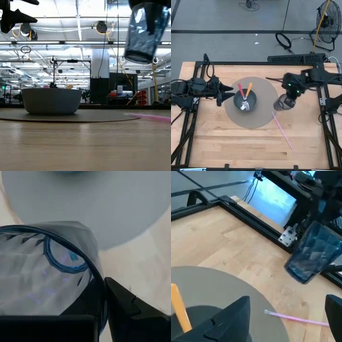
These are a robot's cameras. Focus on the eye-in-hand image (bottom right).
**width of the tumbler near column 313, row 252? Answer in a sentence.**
The breadth of the tumbler near column 313, row 252 is about 7 centimetres.

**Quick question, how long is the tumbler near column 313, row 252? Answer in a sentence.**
Physically, the tumbler near column 313, row 252 is about 12 centimetres in length.

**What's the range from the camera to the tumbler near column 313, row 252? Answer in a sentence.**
The tumbler near column 313, row 252 is at a depth of 35 centimetres.

